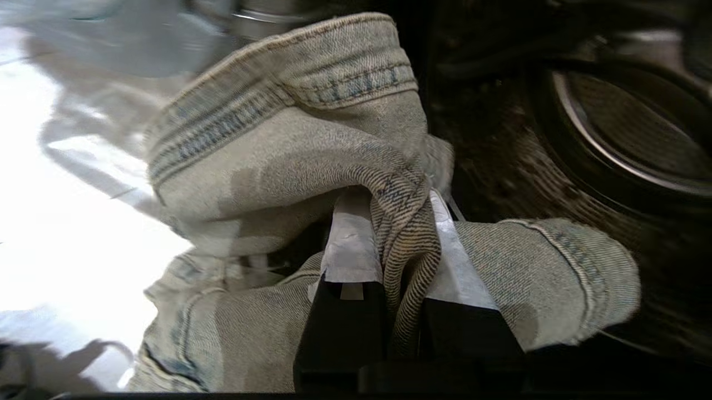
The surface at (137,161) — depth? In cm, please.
74.7 centimeters
